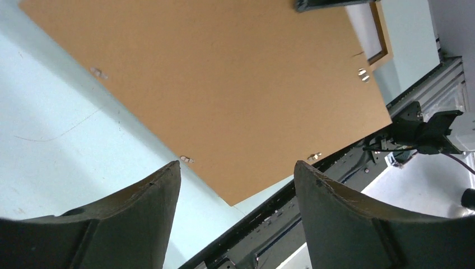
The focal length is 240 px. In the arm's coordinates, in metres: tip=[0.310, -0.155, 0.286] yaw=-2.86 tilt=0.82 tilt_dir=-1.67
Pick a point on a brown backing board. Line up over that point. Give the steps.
Brown backing board: at (231, 72)
Going straight down, the gripper lands at: (181, 130)
Error right in the image ≈ 0.058 m
Error up in the image ≈ 0.078 m
Image right, in the arm's axes = (cos(yaw), sin(yaw)) = (cos(-2.86), sin(-2.86)) = (-0.961, -0.278)
Image up, in the arm's axes = (-sin(yaw), cos(yaw)) = (0.278, -0.961)
Move = error right × image right + error up × image up = 0.058 × (-0.961, -0.278) + 0.078 × (0.278, -0.961) = (-0.034, -0.091) m
Goal = tip + move = (0.310, -0.155) + (-0.034, -0.091) = (0.276, -0.246) m
Length of the move = √((-0.034)² + (-0.091)²) = 0.097 m
Lined up before moving (within 0.02 m)? 0.097 ≥ 0.02, so no
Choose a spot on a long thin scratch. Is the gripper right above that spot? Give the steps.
Long thin scratch: at (96, 111)
Going straight down, the gripper lands at: (181, 130)
Error right in the image ≈ -0.116 m
Error up in the image ≈ 0.027 m
Image right, in the arm's axes = (cos(yaw), sin(yaw)) = (cos(-2.86), sin(-2.86)) = (-0.961, -0.278)
Image up, in the arm's axes = (-sin(yaw), cos(yaw)) = (0.278, -0.961)
Move = error right × image right + error up × image up = -0.116 × (-0.961, -0.278) + 0.027 × (0.278, -0.961) = (0.119, 0.006) m
Goal = tip + move = (0.310, -0.155) + (0.119, 0.006) = (0.429, -0.149) m
Length of the move = √(0.119² + 0.006²) = 0.119 m
Lined up (within 0.02 m)? 0.119 ≥ 0.02, so no
